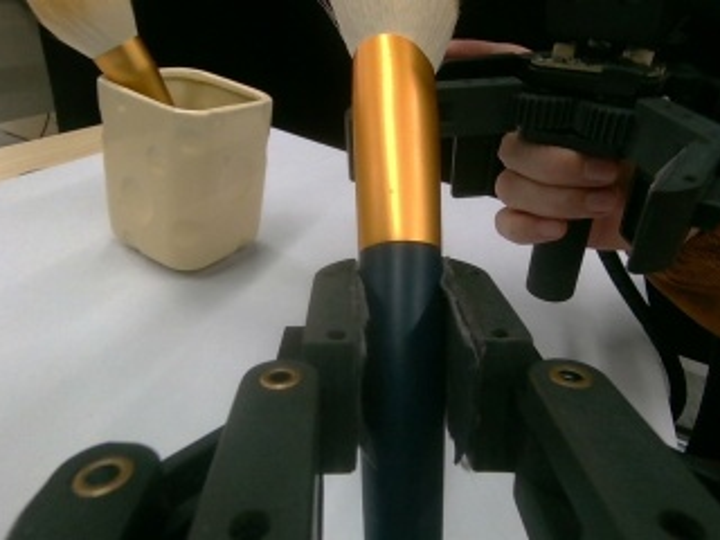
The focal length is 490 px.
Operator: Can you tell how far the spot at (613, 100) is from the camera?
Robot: 18 cm
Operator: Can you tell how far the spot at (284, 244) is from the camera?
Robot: 37 cm
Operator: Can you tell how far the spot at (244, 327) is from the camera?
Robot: 29 cm
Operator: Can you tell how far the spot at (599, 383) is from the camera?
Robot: 7 cm
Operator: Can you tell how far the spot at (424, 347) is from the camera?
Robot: 8 cm
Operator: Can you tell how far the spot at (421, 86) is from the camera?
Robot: 9 cm
